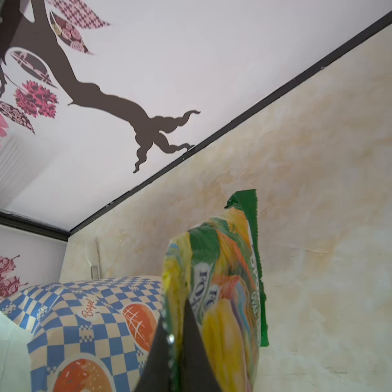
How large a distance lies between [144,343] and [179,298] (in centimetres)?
15.1

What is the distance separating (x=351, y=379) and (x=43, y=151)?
2.206ft

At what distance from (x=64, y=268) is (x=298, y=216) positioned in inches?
29.82

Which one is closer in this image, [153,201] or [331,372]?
[331,372]

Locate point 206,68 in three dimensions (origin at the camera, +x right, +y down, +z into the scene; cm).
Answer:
(1.9, -23.1, 42.4)

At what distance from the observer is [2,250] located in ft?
2.21

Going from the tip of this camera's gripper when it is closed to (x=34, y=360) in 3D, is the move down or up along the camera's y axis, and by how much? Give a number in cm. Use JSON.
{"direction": "down", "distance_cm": 4.7}

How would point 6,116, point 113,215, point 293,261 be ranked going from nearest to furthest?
point 293,261 → point 6,116 → point 113,215

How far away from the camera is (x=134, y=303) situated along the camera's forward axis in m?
0.23

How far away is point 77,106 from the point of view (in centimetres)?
44.5

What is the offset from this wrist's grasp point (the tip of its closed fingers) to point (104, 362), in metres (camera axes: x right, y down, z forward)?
(-0.060, 0.067, 0.063)

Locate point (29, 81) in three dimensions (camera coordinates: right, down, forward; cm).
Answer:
(-32.2, -20.5, 38.8)

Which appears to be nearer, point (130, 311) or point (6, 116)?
point (130, 311)

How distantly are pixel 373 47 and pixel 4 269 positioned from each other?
1035 millimetres

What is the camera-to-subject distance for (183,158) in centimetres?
58.3

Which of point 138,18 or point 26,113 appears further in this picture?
point 26,113

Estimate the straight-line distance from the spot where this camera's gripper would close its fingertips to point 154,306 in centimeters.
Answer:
16.5

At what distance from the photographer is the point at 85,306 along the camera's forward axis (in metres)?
0.19

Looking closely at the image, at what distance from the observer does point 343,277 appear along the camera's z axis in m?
0.28

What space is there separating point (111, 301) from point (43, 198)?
24.20 inches

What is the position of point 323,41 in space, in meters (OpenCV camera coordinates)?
(0.228, -0.262, 0.409)

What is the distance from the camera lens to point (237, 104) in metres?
0.49

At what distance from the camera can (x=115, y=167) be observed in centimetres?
60.0

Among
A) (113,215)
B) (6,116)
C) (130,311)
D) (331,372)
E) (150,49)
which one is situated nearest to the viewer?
(130,311)

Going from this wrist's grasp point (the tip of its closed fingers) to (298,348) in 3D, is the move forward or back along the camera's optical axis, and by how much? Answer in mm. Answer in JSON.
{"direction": "forward", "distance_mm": 181}

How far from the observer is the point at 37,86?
15.69 inches

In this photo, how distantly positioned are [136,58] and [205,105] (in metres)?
0.17
